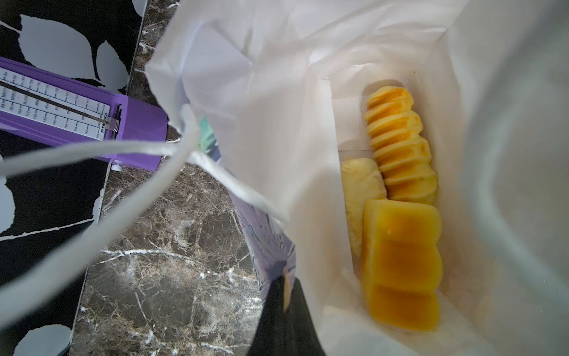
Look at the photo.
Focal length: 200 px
quick check: the point at (446, 58) or the point at (381, 137) closer to cam?
The point at (446, 58)

What distance separates the point at (109, 200) from the camera in inches?
Around 12.7 inches

Which is farther from the spot the photo was taken from, the point at (133, 323) or the point at (389, 155)?
The point at (133, 323)

How far back from the lens is the point at (249, 338) in inches?
Around 11.1 inches

